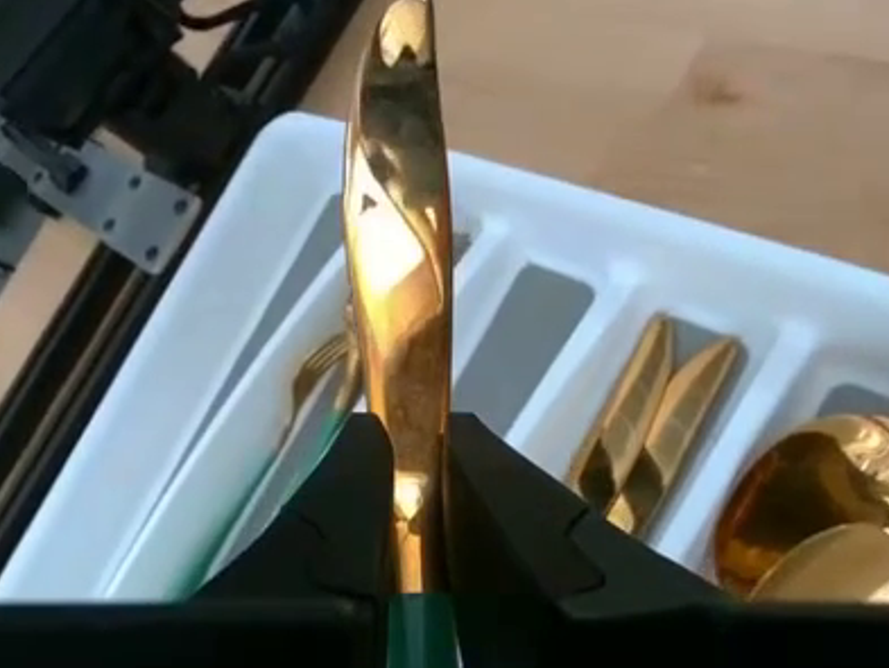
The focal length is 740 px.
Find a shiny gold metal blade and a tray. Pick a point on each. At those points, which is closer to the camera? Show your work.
Shiny gold metal blade: pixel (410, 293), depth ≈ 11.6 cm
Tray: pixel (867, 345), depth ≈ 21.1 cm
Comparison: 11.6 < 21.1
Closer: shiny gold metal blade
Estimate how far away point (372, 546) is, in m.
0.07
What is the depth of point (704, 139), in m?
0.28
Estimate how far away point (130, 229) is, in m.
0.43
